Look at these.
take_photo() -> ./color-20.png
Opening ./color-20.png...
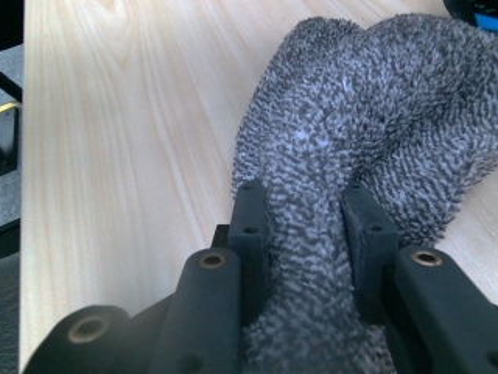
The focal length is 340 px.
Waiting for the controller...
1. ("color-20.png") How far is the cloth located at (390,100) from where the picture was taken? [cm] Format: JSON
{"answer_cm": 9}
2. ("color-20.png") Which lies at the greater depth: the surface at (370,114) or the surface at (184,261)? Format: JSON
{"answer": "surface at (184,261)"}
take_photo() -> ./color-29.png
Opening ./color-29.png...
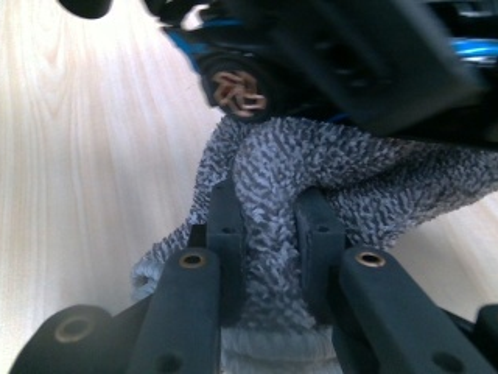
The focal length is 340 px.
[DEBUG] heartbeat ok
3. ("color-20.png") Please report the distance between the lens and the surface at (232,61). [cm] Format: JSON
{"answer_cm": 20}
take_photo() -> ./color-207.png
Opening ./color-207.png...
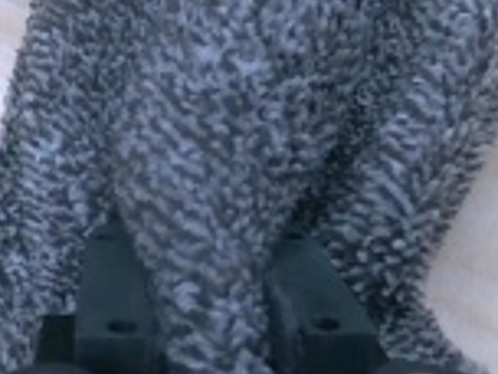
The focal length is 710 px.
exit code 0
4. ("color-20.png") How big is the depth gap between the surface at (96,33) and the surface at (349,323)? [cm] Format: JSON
{"answer_cm": 18}
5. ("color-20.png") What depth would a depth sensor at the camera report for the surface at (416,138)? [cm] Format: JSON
{"answer_cm": 10}
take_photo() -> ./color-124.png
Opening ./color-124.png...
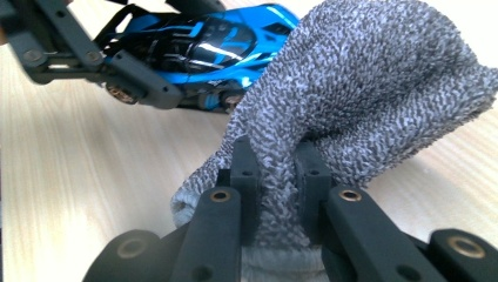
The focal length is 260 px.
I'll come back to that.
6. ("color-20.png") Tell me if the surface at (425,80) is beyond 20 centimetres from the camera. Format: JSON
{"answer": false}
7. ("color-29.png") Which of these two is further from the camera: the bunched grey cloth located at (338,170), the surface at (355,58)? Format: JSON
{"answer": "bunched grey cloth located at (338,170)"}
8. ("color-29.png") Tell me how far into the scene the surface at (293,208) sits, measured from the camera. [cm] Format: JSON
{"answer_cm": 9}
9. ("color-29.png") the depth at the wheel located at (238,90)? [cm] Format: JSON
{"answer_cm": 10}
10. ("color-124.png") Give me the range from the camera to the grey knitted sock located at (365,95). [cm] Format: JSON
{"answer_cm": 9}
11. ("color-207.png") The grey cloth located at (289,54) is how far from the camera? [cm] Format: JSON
{"answer_cm": 9}
